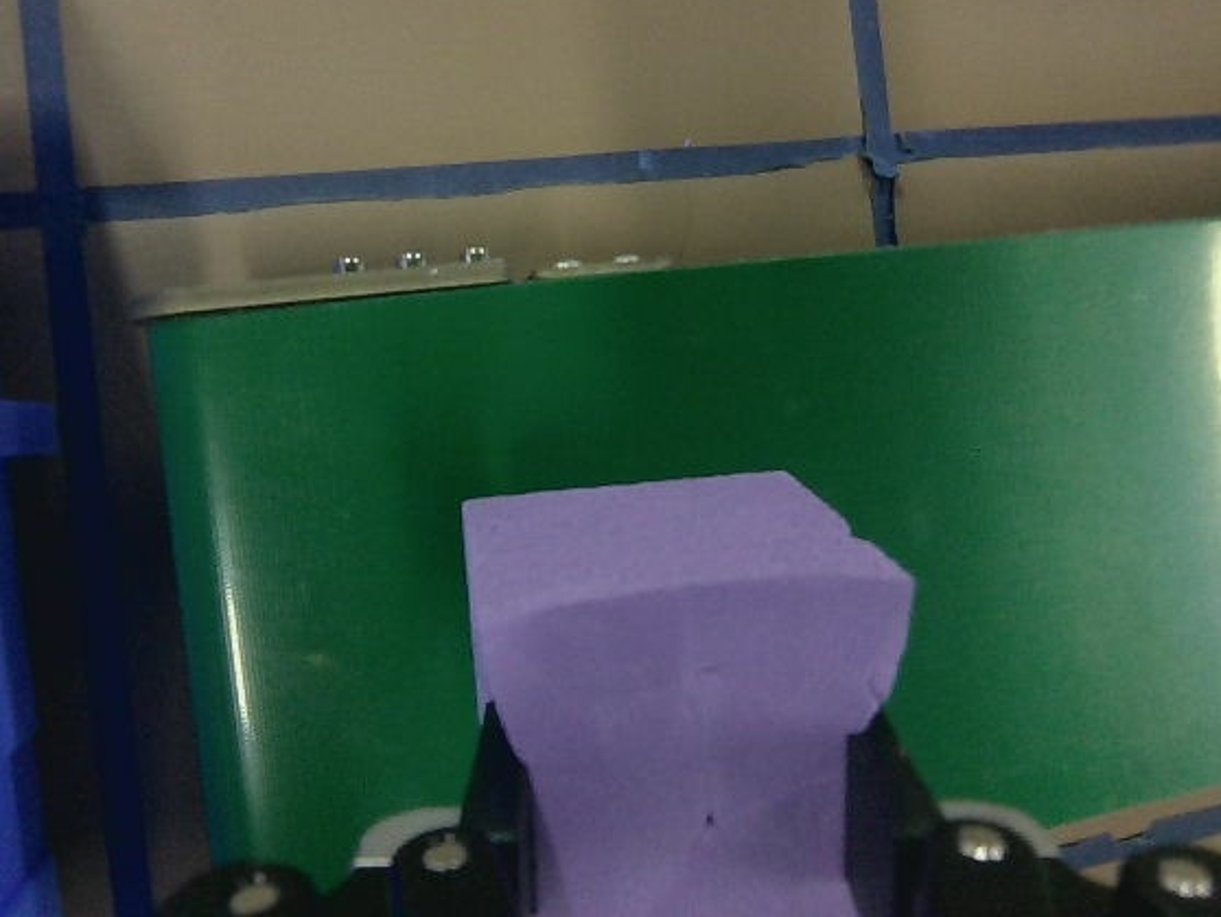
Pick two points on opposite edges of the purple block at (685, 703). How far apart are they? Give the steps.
True span ~ 5.3 cm
Edge pixels: (504, 718), (892, 686)
Span in the image = sqrt((892 - 504)**2 + (718 - 686)**2) = 389 px
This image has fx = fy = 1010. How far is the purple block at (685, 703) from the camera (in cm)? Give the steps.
Depth = focal length * true span / span in the image = 1010 * 5.3 / 389 = 13.8 cm
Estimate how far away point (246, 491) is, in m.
0.215
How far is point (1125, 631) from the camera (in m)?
0.255
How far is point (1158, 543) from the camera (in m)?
0.259
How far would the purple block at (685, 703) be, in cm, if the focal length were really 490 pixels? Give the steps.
Depth = focal length * true span / span in the image = 490 * 5.3 / 389 = 6.7 cm
